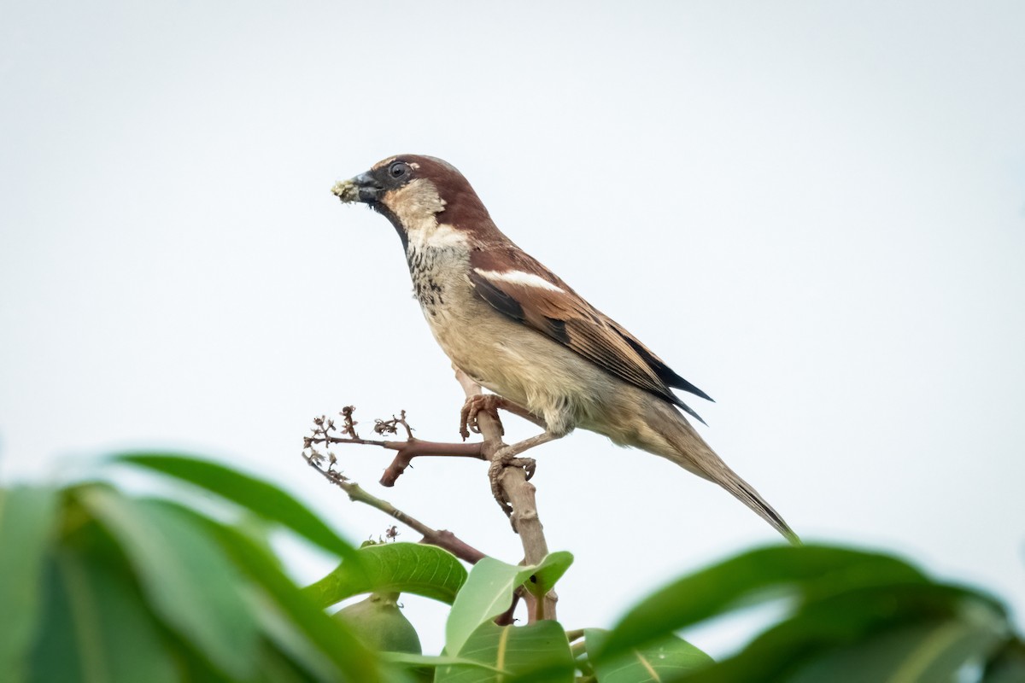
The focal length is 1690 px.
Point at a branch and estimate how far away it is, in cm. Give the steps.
Pixel: (514, 494)
Edges: (453, 365), (553, 617)
Span in pixels = sqrt((553 - 453)**2 + (617 - 365)**2) = 271 px
True span ~ 7.7 cm
Depth = focal length * true span / span in pixels = 1690 * 7.7 / 271 = 48.0 cm
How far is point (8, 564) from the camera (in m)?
0.268
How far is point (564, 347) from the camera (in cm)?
70.8
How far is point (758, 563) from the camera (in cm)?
27.3
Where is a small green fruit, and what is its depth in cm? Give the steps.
Pixel: (381, 624)
Edges: (348, 605), (422, 650)
Span in pixels = sqrt((422 - 348)**2 + (650 - 605)**2) = 87 px
True span ~ 2.0 cm
Depth = focal length * true span / span in pixels = 1690 * 2.0 / 87 = 38.9 cm
